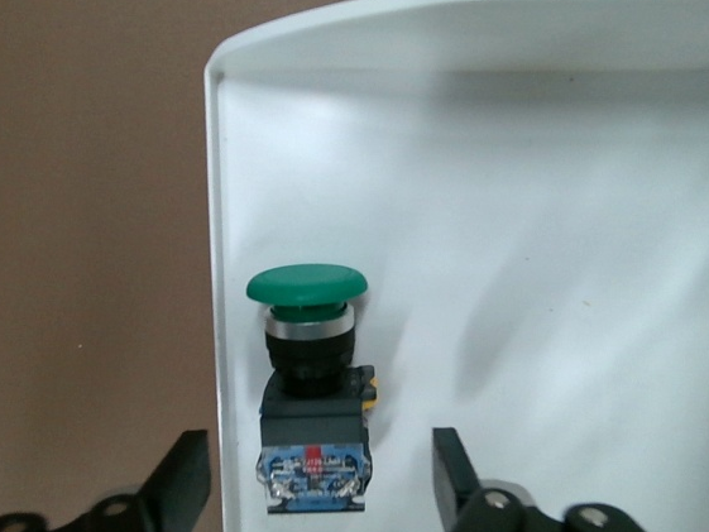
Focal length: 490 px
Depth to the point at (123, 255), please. 257mm
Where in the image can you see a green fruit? Green fruit not found
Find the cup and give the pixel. Can't see any cup
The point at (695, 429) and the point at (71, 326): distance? 326mm
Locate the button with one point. (311, 379)
